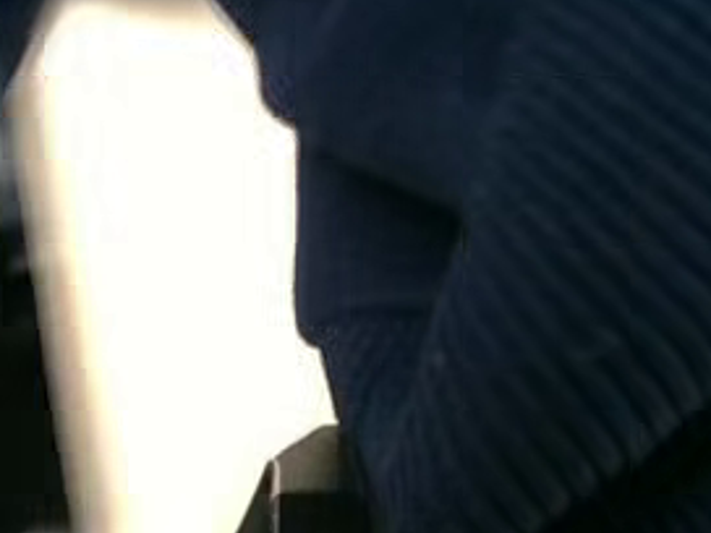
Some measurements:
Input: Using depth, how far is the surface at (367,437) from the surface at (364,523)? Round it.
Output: About 0.01 metres
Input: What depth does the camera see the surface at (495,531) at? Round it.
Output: About 0.06 metres
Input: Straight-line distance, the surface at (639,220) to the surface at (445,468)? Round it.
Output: About 0.02 metres
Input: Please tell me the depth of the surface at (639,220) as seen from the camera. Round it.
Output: About 0.06 metres
